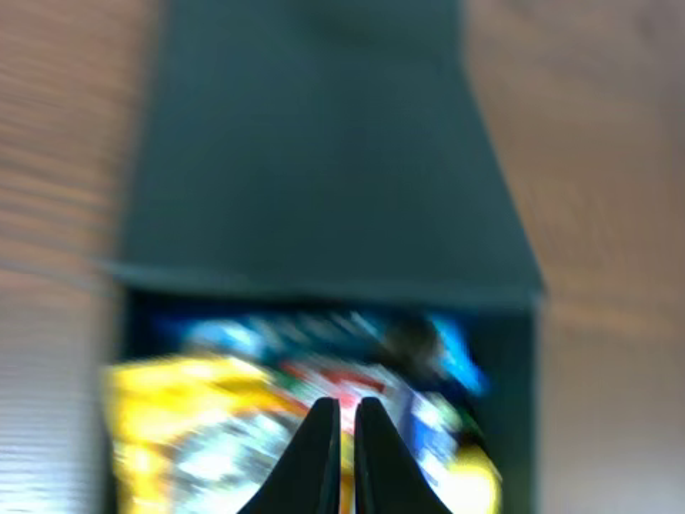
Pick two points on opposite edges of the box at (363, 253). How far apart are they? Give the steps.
Real span ~ 19.0 cm
Edge pixels: (121, 246), (533, 258)
Apparent span = sqrt((533 - 121)**2 + (258 - 246)**2) = 412 px
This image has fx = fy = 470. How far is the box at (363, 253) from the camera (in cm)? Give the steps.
Distance from the camera = focal length * real span / apparent span = 470 * 19.0 / 412 = 21.7 cm
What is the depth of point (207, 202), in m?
0.193
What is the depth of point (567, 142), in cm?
34.6
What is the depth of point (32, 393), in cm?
22.4
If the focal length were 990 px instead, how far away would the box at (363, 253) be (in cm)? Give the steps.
Distance from the camera = focal length * real span / apparent span = 990 * 19.0 / 412 = 45.7 cm
